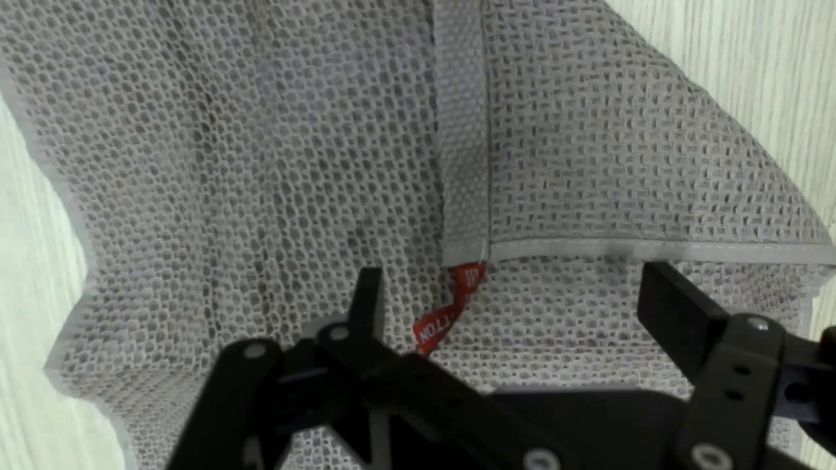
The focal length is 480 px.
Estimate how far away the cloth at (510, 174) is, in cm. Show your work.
Physical span ≈ 26.6 cm
Edge pixels: (78, 234), (755, 141)
Apparent span = sqrt((755 - 78)^2 + (234 - 141)^2) = 683 px
Distance from the camera = focal length * physical span / apparent span = 480 * 26.6 / 683 = 18.7 cm
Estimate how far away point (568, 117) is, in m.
0.165
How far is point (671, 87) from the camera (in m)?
0.161
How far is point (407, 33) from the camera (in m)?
0.167
